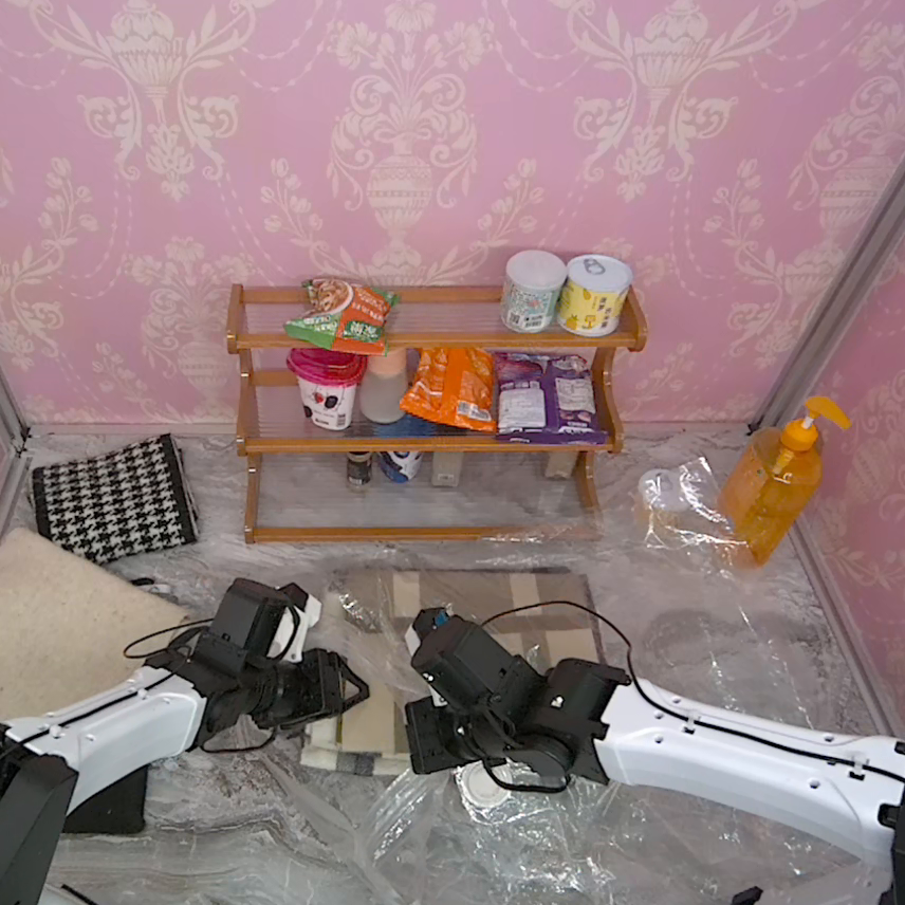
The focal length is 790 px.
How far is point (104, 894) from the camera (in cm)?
81.8
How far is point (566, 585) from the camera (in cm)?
97.4
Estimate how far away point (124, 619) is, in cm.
95.3
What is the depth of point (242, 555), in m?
1.08
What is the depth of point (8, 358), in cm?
116.7
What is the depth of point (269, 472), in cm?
120.4
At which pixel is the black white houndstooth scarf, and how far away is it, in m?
(128, 501), 1.085 m
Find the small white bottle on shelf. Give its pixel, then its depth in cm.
(384, 379), 98.0 cm
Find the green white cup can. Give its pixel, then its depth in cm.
(532, 307), 90.0 cm
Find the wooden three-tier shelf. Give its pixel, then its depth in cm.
(326, 370), 95.2 cm
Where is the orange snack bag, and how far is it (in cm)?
(450, 385), 102.2 cm
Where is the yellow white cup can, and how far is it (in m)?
(584, 312), 0.902 m
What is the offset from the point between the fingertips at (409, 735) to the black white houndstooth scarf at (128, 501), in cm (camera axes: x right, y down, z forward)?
-36.8, -24.5, 26.4
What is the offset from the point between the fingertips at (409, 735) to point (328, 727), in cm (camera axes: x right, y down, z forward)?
-8.7, 1.0, 6.3
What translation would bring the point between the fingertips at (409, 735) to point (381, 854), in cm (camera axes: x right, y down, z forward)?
-3.4, 7.9, -10.2
